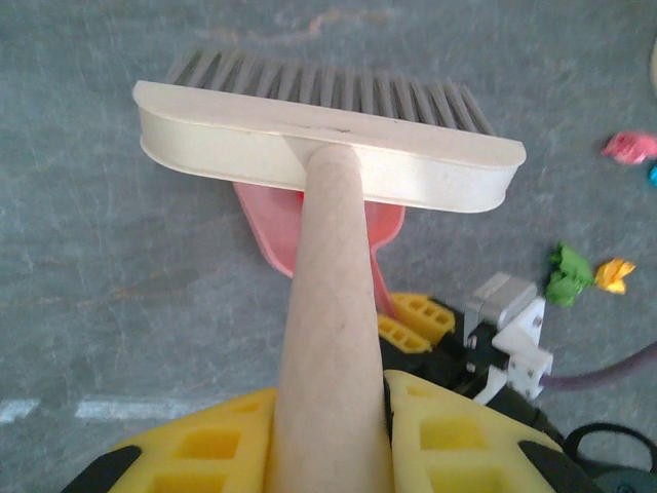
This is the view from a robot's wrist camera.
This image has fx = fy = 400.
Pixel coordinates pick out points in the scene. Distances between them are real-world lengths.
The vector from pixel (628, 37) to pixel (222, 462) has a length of 65.6 centimeters.
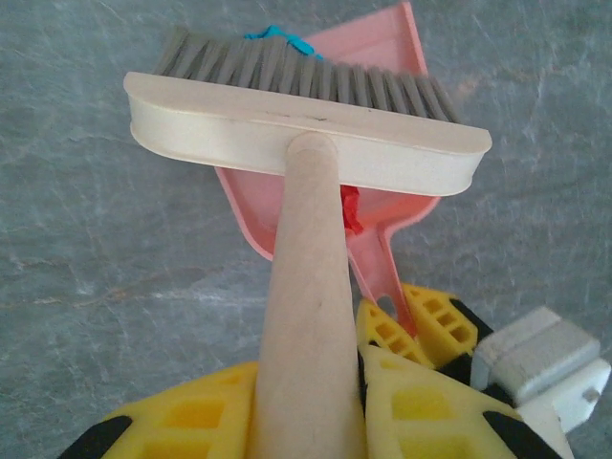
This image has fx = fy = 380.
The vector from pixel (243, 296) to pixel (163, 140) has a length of 14.4 centimeters.
